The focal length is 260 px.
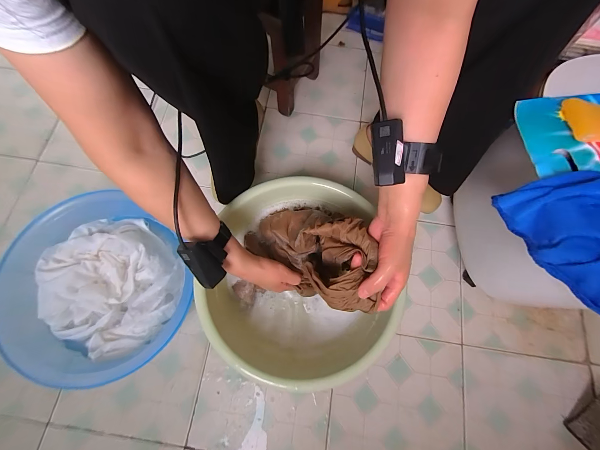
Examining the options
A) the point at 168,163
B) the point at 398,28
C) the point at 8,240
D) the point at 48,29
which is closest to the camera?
the point at 48,29

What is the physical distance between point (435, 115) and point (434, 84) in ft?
0.11

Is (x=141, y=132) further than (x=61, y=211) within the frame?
No

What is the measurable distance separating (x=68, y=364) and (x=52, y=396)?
7.5cm

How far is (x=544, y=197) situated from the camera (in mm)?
293

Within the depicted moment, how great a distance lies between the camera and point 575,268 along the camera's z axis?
28.2cm

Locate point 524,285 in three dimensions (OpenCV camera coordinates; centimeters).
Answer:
(33.0, 8.9, 38.7)

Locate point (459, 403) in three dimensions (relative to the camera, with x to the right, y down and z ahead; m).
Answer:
(0.305, 0.340, 0.502)

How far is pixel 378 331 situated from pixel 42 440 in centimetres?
62.0

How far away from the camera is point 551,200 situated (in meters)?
0.29

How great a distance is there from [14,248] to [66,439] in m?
0.35

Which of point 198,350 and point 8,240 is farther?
point 8,240

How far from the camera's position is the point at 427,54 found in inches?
10.53

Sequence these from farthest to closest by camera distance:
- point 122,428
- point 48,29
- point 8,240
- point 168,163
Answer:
1. point 8,240
2. point 122,428
3. point 168,163
4. point 48,29

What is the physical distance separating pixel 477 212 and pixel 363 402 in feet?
1.34

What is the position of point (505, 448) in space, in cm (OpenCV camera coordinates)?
(37.6, 40.8, 48.0)

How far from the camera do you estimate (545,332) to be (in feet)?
1.78

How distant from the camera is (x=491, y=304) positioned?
54.8 cm

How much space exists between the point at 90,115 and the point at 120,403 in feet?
1.69

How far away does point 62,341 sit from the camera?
467 millimetres

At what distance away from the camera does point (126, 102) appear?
25.3cm

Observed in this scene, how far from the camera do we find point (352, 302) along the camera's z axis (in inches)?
14.18

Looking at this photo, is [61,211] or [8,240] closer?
[61,211]
